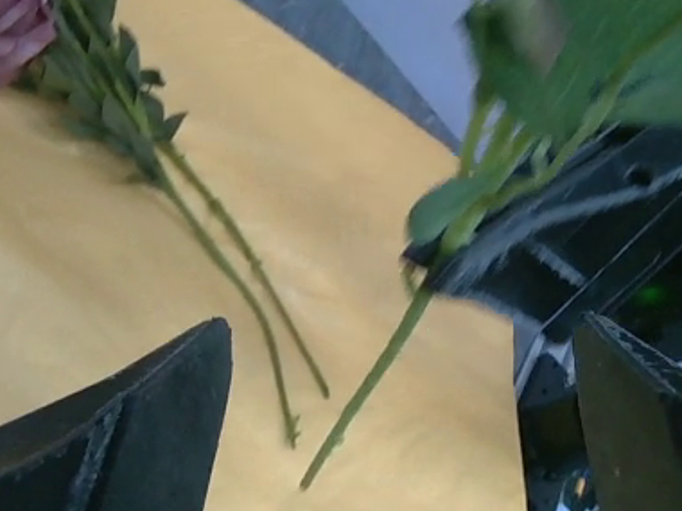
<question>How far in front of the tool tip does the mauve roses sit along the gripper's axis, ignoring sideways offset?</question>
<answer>Around 27.7 cm.</answer>
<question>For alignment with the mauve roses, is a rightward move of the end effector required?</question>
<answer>No.</answer>
